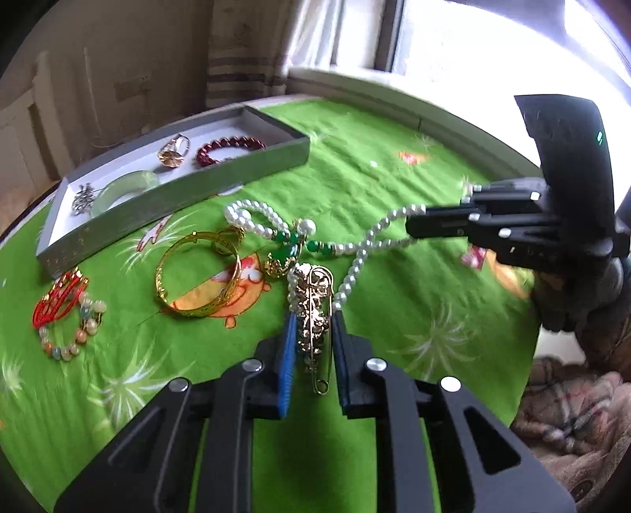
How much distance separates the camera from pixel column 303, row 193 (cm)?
21.0 cm
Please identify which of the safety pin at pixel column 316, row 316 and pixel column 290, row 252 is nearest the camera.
the safety pin at pixel column 316, row 316
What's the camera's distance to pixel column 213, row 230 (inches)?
6.8 in
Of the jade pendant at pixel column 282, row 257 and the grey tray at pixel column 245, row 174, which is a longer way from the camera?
the grey tray
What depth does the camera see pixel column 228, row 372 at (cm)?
7.0 cm
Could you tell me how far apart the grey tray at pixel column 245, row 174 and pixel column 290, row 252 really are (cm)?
10.2 cm
